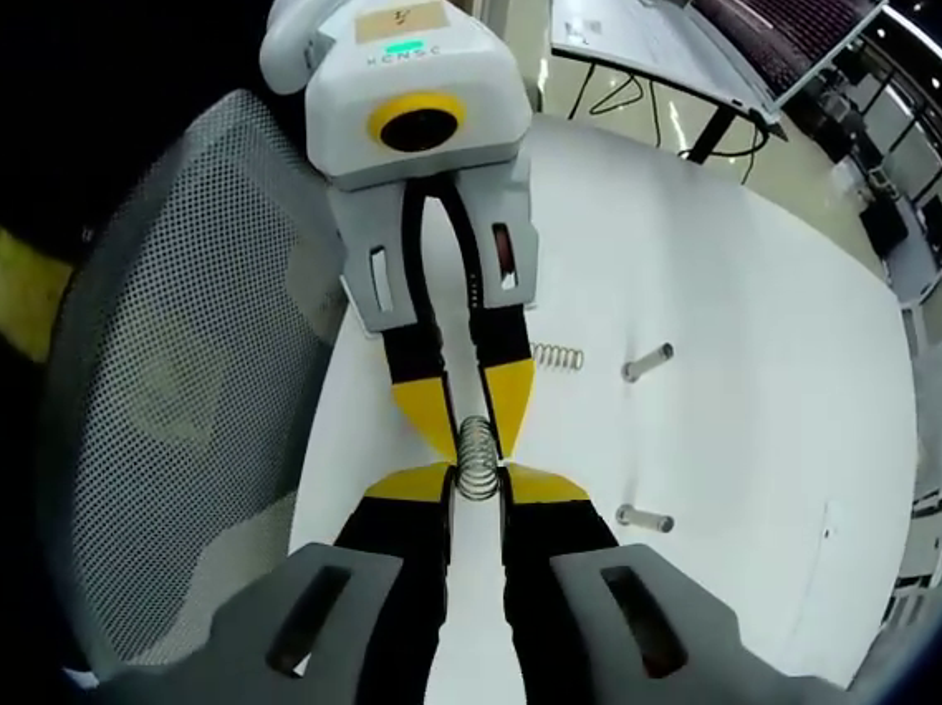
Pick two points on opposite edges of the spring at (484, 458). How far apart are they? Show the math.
True size ≈ 1.6 cm
Edges: (457, 458), (499, 458)
Size in the image = 499 - 457 = 42 px
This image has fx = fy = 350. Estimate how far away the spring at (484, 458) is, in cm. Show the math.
Depth = focal length × true size / size in the image = 350 × 1.6 / 42 = 13.3 cm
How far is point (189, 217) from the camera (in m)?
0.152
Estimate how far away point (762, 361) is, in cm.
27.5
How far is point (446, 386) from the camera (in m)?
0.144
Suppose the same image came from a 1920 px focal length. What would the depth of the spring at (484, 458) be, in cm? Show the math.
Depth = focal length × true size / size in the image = 1920 × 1.6 / 42 = 73.1 cm
